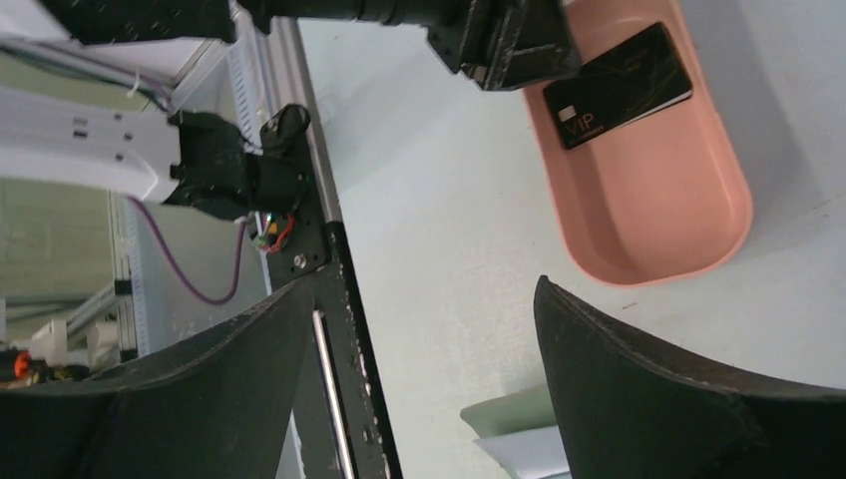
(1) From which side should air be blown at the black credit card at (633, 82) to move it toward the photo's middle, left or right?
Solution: right
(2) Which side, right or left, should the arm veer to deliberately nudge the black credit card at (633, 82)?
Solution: right
